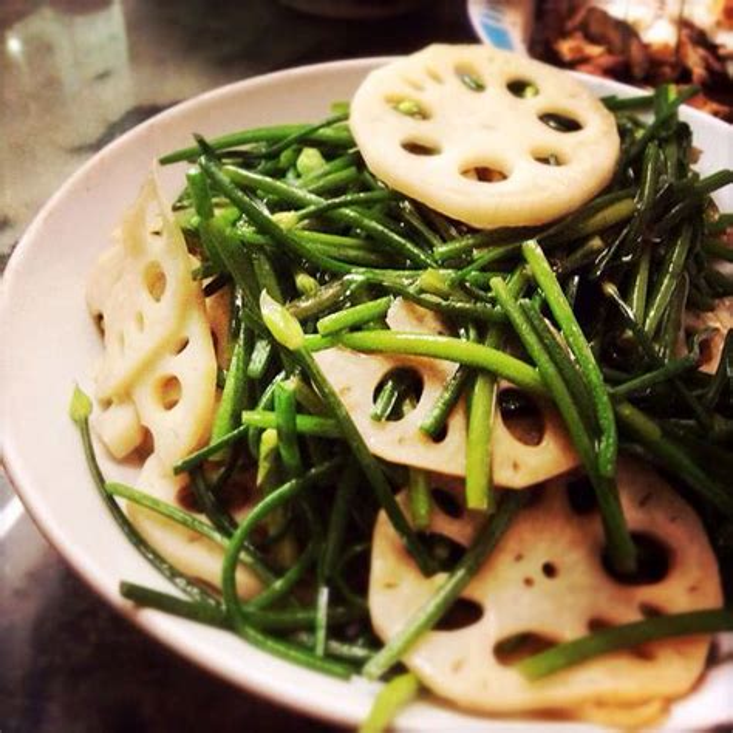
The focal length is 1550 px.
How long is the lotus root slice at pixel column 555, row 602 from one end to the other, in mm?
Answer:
62 mm
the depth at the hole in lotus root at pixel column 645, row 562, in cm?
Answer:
28.7 cm
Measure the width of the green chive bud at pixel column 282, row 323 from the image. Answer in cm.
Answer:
0.5 cm
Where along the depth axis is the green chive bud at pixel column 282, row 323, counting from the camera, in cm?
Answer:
29.8 cm
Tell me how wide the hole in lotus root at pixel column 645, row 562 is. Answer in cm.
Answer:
1.2 cm
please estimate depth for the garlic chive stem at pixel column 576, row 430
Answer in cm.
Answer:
28.3 cm
